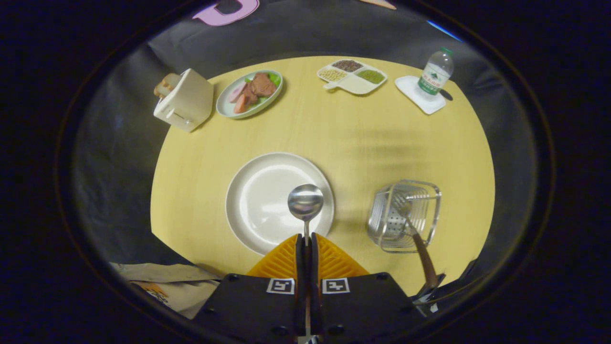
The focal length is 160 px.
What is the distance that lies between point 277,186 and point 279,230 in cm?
9.6

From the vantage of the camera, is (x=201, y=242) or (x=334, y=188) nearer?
(x=334, y=188)

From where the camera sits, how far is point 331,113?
1.038 ft

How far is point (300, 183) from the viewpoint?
28.2 centimetres

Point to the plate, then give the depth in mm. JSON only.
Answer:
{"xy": [253, 200], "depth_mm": 291}

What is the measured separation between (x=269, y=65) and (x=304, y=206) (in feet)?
1.95

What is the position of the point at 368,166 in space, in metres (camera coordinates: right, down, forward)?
(0.110, -0.025, 0.275)

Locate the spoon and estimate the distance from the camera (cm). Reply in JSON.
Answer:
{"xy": [305, 202], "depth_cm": 15.0}

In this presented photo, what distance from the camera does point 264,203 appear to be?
11.33 inches

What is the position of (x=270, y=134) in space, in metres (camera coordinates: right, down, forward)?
(-0.085, -0.114, 0.330)

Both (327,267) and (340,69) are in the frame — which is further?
(340,69)

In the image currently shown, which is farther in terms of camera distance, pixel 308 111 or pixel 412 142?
pixel 308 111

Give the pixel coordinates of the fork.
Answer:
[420,238]

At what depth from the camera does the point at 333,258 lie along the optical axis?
9.7cm

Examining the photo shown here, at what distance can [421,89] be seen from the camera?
0.25 metres

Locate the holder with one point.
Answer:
[405, 214]

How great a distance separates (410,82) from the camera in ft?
0.94

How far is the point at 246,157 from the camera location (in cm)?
32.6

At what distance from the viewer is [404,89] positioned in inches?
11.32

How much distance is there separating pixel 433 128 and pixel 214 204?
1.814 ft

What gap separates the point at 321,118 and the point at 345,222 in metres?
0.25
